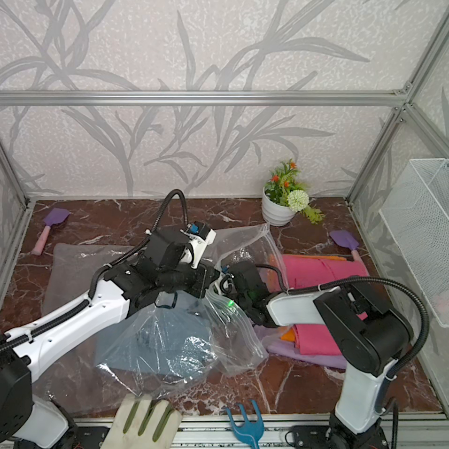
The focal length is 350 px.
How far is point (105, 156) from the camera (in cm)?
113.7
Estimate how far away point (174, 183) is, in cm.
122.9
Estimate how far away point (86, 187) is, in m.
1.239
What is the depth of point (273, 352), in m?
0.873
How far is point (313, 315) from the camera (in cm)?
60.2
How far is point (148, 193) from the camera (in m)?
1.259
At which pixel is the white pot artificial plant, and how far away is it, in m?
(284, 194), 1.030 m
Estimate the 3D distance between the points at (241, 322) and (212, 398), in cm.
21.3
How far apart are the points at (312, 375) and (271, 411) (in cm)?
14.0
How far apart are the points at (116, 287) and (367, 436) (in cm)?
55.1
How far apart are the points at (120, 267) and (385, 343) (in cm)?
42.4
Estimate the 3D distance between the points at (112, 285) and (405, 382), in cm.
76.9
